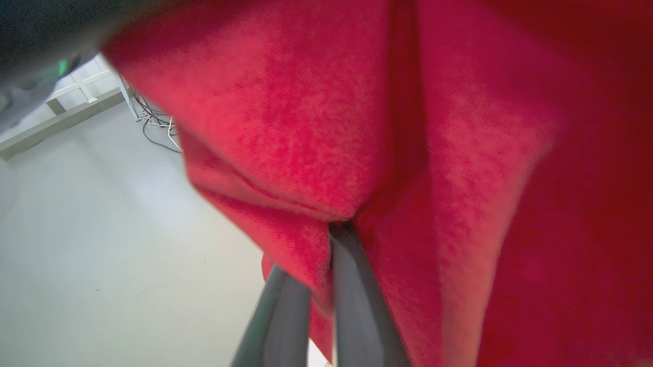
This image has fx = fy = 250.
point x=91, y=172 or point x=158, y=351 in front: point x=158, y=351
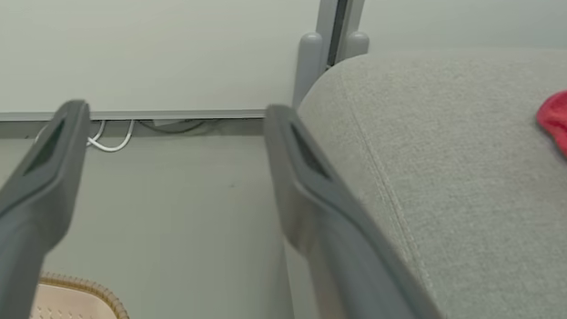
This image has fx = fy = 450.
point x=142, y=295 or point x=23, y=116 in front: point x=142, y=295
